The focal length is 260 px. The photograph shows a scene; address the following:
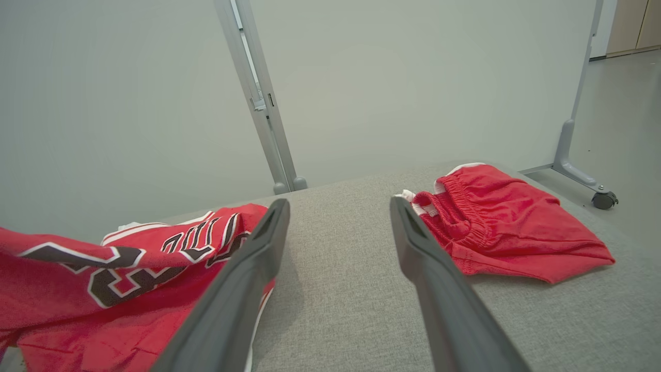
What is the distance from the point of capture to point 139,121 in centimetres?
60.2

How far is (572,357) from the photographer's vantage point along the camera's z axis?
0.570 ft

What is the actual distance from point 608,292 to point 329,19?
63.9 centimetres

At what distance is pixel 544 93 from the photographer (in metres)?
0.725

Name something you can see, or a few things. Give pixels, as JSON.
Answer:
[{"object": "jersey", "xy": [119, 279]}]

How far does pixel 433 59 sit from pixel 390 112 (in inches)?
6.50

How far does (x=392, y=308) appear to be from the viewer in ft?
0.746

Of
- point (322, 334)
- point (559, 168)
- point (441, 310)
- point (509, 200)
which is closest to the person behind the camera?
point (441, 310)

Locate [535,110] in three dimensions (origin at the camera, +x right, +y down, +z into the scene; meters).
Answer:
(0.630, -0.228, 0.751)

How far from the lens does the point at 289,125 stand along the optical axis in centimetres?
67.4

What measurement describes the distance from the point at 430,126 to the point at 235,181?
582mm

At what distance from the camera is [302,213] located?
1.240 feet

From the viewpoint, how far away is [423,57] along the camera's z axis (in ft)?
2.070

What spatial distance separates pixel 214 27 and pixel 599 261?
0.719 m

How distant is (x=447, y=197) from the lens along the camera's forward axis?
31.7cm

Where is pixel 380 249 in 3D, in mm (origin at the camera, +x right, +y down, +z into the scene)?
(58, 73, 290)

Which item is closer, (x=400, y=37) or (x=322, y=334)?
(x=322, y=334)

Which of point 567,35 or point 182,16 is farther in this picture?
point 567,35
